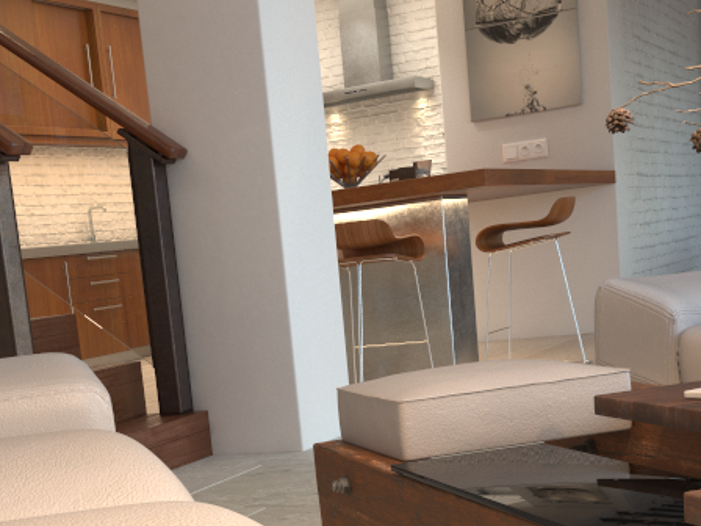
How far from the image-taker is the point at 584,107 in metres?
8.47

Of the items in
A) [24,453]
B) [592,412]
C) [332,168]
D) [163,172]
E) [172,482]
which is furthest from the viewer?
[332,168]

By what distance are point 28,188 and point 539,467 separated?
3334 millimetres

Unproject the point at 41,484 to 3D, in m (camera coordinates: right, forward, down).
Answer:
(-0.35, 1.54, 0.25)

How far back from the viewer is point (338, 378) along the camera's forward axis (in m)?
4.94

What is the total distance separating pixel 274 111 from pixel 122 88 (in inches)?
268

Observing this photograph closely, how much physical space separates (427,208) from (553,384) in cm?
437

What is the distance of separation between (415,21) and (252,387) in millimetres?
7451

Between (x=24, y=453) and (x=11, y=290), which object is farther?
(x=11, y=290)

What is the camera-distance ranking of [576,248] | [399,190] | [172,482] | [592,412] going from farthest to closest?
[576,248]
[399,190]
[592,412]
[172,482]

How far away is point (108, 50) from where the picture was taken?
435 inches

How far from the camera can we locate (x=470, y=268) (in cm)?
692

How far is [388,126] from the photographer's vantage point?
11.8 m

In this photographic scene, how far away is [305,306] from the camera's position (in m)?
4.74

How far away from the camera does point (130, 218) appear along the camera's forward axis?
476cm

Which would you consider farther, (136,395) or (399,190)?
(399,190)

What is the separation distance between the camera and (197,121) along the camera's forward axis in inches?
185

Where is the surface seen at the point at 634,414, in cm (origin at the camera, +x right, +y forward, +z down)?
(41, 203, 22)

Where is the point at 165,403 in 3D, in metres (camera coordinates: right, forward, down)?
(-0.64, 4.71, 0.47)

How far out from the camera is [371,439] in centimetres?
236

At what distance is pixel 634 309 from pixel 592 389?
631 mm

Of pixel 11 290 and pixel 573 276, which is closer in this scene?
pixel 11 290

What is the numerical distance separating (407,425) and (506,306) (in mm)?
6530
